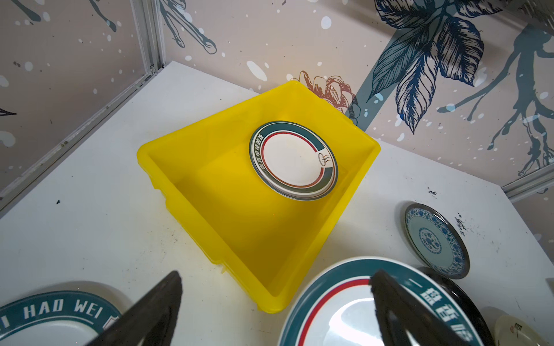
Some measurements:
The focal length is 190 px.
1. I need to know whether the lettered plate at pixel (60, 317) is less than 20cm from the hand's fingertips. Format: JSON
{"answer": false}
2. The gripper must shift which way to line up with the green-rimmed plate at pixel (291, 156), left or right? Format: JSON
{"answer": "right"}
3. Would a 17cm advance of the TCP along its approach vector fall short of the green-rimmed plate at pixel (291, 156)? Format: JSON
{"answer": true}
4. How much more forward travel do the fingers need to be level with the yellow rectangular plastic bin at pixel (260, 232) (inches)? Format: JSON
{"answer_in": 7.2}
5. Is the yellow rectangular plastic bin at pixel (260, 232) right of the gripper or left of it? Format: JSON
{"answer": "left"}
